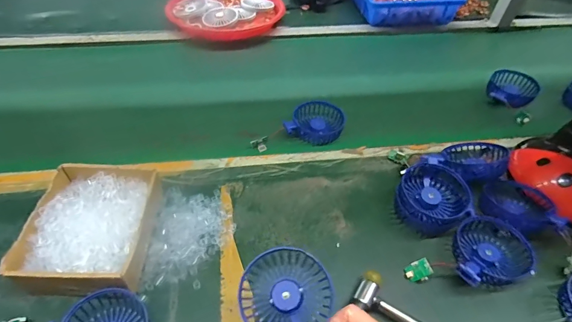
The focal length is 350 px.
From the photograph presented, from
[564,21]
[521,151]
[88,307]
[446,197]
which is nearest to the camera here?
[88,307]

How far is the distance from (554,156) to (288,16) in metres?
0.68

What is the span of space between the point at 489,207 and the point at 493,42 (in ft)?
2.06

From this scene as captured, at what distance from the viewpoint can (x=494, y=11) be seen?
3.015ft

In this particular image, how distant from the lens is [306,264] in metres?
0.36

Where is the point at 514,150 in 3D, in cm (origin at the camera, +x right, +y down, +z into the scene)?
(36.7, -1.6, 59.0)

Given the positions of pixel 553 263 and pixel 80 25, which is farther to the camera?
pixel 80 25

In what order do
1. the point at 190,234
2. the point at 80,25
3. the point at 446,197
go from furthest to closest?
the point at 80,25, the point at 446,197, the point at 190,234

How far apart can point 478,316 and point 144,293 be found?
0.41 meters

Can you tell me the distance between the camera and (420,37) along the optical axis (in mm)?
924

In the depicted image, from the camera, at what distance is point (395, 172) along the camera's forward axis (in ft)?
1.84

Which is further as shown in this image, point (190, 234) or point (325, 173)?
point (325, 173)

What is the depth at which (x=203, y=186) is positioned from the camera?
51.9 cm

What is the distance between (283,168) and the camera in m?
0.56

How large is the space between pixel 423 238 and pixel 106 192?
0.44m

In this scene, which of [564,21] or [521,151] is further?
[564,21]

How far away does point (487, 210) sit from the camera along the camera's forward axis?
0.49 m

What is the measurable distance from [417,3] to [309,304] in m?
0.80

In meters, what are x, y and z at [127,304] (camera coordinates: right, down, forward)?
(-0.185, 0.168, 0.392)

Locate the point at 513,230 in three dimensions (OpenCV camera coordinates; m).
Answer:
(0.297, 0.092, 0.474)

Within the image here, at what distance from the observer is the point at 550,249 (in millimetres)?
481

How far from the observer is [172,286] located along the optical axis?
416 millimetres

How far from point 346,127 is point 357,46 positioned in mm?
268
